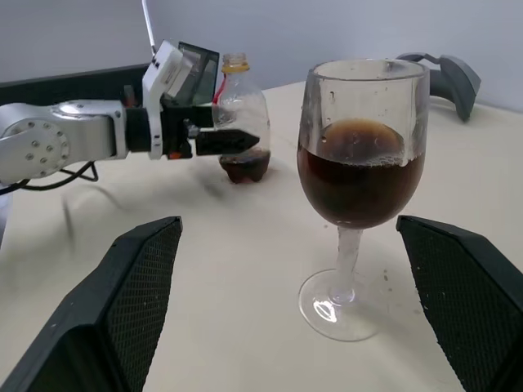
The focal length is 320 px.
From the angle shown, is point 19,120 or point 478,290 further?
point 19,120

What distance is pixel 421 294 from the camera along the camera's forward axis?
9.1cm

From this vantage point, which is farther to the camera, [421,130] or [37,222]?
[37,222]

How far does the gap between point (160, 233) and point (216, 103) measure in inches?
11.80

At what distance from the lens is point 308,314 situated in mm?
239

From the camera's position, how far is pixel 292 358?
212mm

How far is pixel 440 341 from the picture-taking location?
0.081 m

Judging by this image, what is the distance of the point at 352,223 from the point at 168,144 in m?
0.245

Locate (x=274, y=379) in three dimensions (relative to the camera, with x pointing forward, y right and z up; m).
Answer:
(0.201, 0.013, -0.115)

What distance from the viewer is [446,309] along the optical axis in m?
0.078

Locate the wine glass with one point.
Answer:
[360,196]

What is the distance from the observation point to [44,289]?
28.0 cm

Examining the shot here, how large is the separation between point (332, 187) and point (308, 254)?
5.45 inches

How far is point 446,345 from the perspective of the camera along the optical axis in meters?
0.079

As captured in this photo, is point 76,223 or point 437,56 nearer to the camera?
point 76,223

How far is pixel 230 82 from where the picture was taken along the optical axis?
1.141 feet

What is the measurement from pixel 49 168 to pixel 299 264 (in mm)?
246

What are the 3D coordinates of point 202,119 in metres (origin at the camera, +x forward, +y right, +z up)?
(0.364, -0.057, 0.085)
